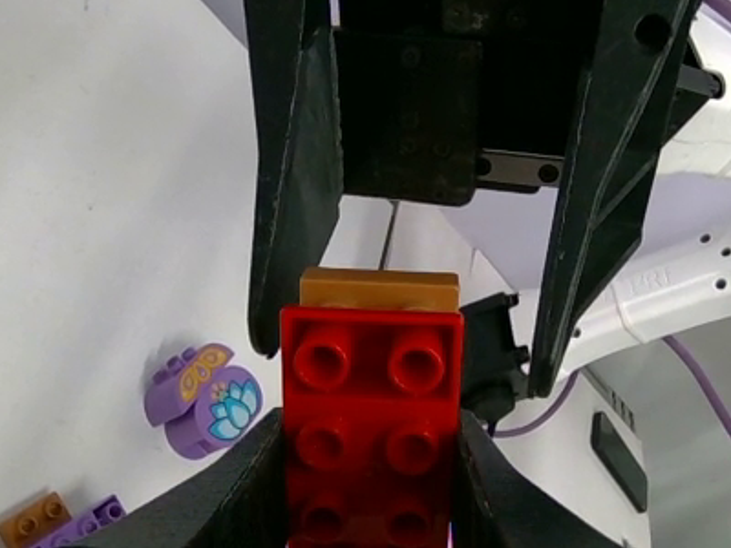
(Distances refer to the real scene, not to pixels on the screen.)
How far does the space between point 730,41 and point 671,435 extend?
105.1cm

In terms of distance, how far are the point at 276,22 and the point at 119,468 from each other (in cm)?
32.4

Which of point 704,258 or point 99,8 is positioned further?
point 99,8

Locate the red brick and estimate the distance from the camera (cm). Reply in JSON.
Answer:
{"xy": [371, 461], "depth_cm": 12.8}

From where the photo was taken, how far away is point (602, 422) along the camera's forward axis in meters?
0.987

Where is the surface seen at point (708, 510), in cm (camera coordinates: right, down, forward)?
(69.0, 47.5, 136.6)

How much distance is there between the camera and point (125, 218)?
1.637 feet

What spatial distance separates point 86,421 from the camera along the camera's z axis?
1.351 ft

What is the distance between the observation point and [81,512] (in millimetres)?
386

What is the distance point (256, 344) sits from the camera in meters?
0.159

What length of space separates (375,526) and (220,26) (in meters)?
0.628

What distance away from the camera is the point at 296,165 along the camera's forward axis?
0.166 m

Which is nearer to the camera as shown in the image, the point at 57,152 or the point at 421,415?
the point at 421,415

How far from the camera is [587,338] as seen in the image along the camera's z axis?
1.691 ft

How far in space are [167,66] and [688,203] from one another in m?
0.553

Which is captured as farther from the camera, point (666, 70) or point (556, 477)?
point (556, 477)

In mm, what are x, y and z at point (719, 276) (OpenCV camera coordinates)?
(238, 2, 470)

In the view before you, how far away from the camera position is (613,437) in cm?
99.9
